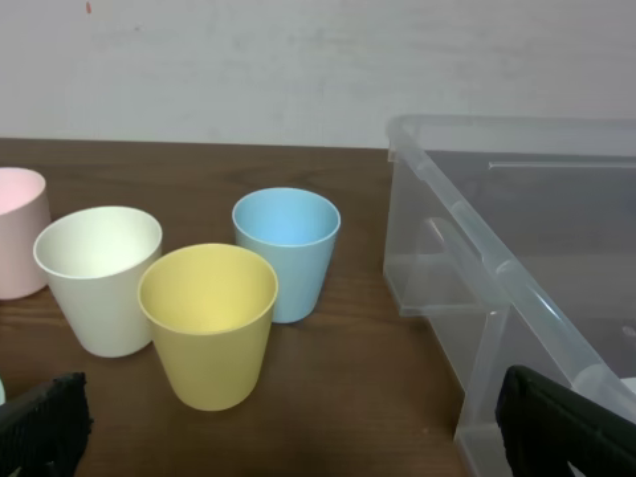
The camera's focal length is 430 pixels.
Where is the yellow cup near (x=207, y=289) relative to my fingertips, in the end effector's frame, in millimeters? 50 millimeters to the left, then 80 millimeters down, then 166 millimeters forward
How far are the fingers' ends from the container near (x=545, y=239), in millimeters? 405 millimeters
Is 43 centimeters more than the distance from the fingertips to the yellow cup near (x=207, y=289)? yes
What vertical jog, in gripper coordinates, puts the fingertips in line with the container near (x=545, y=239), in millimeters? 108 millimeters down
